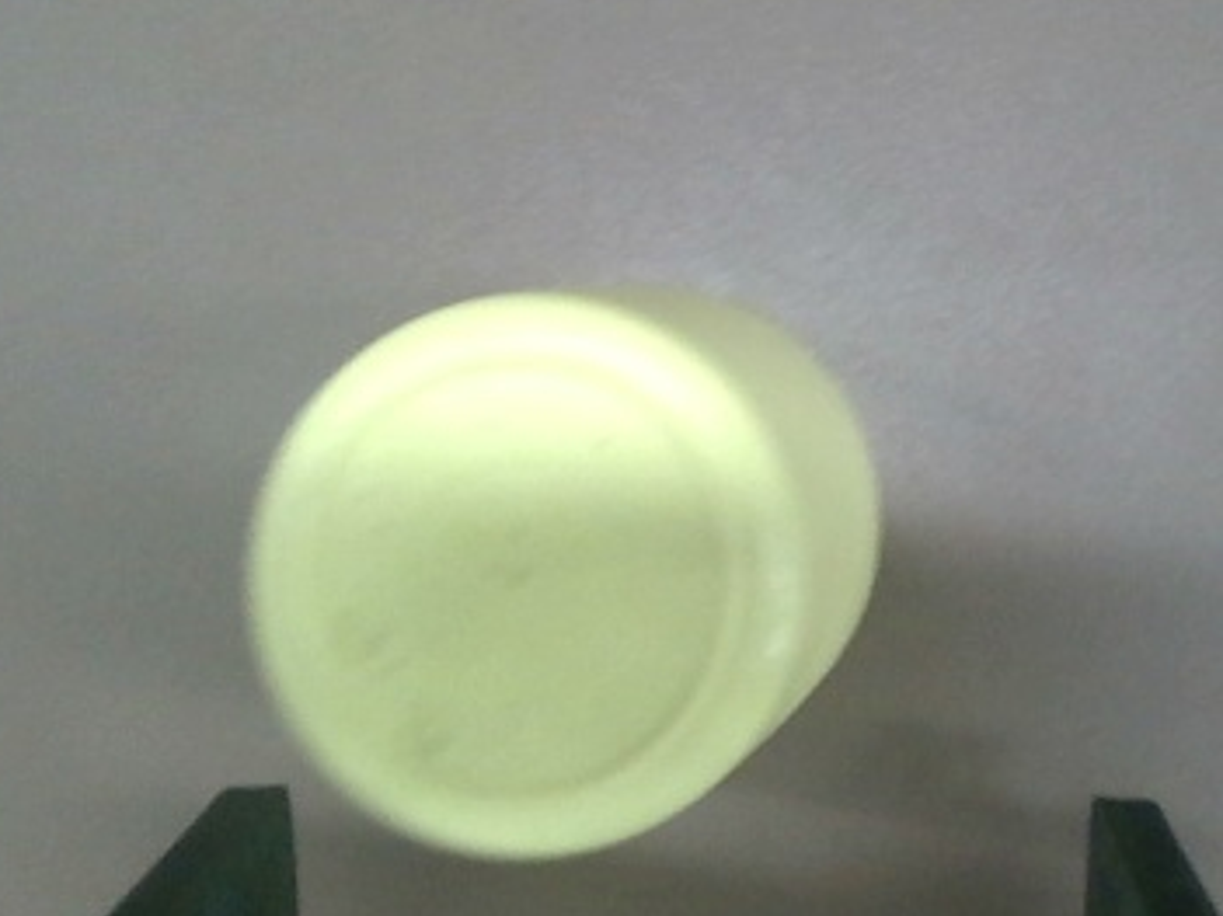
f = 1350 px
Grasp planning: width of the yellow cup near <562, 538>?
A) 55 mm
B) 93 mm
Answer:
A
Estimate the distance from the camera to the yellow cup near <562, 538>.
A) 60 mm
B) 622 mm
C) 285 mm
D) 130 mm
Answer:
D
